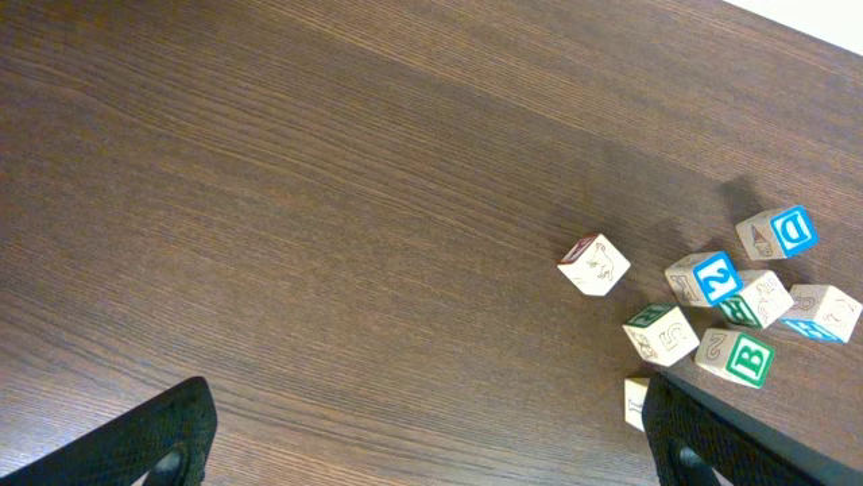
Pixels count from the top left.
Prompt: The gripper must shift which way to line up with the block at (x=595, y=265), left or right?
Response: right

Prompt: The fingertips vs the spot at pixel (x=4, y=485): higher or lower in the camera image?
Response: higher

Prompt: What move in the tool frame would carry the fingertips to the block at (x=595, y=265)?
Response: right 109 mm, down 69 mm, forward 187 mm

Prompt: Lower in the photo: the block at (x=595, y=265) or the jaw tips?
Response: the jaw tips

